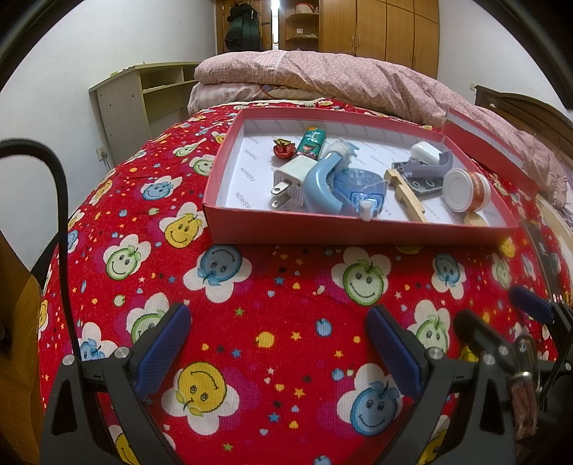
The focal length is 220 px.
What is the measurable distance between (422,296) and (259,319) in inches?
3.92

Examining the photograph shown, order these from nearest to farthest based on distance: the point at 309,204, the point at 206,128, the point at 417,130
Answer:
the point at 309,204
the point at 417,130
the point at 206,128

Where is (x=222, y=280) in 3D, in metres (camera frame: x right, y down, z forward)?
(-0.031, 0.021, 0.122)

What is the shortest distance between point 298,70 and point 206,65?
334 millimetres

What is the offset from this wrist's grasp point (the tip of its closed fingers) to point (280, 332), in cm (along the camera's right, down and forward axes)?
(0.2, 0.9, -2.6)

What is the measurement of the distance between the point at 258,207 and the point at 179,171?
0.099 m

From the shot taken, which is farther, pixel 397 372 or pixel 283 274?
pixel 283 274

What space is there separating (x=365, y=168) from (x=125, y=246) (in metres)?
0.220

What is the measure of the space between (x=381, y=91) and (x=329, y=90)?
0.179 metres

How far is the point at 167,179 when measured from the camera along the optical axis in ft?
0.597

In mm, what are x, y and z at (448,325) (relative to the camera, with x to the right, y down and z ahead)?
(107, 50, 99)

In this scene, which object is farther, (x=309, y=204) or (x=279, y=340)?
(x=309, y=204)

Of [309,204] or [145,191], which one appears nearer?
[309,204]

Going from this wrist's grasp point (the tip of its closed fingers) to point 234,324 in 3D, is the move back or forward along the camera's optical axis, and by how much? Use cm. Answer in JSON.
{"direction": "back", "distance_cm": 2.4}

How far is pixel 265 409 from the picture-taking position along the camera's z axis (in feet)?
0.263

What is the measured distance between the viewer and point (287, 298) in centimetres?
11.6

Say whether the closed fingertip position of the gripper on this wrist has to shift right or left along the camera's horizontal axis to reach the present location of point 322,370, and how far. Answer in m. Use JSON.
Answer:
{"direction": "right", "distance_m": 0.022}

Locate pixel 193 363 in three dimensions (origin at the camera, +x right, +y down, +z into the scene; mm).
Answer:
(-42, 60, 93)

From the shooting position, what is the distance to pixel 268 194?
0.164m

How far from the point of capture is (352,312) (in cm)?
11.0

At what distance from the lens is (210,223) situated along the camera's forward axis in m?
0.121

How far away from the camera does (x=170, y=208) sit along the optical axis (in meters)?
0.157

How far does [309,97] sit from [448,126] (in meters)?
0.453

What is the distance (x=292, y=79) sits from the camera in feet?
1.819

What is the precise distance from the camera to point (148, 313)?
0.107m

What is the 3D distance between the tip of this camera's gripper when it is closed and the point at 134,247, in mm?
107

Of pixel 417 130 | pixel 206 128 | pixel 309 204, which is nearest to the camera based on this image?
pixel 309 204
